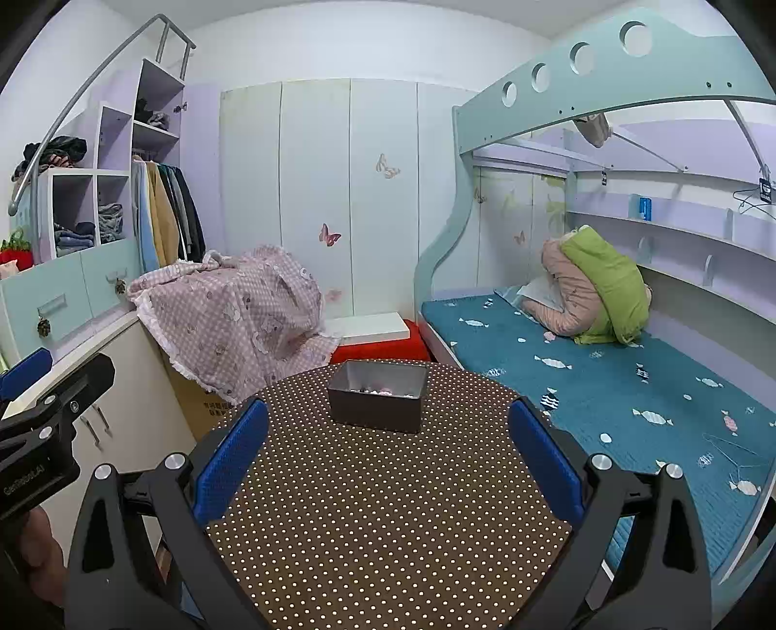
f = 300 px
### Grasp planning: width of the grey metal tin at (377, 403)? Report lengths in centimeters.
14.1

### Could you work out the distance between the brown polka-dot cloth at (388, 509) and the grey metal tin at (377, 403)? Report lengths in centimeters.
15.9

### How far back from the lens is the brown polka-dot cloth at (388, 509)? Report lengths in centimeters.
29.8

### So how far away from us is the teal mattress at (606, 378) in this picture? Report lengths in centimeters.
93.1

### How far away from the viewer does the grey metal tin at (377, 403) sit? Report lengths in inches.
16.6

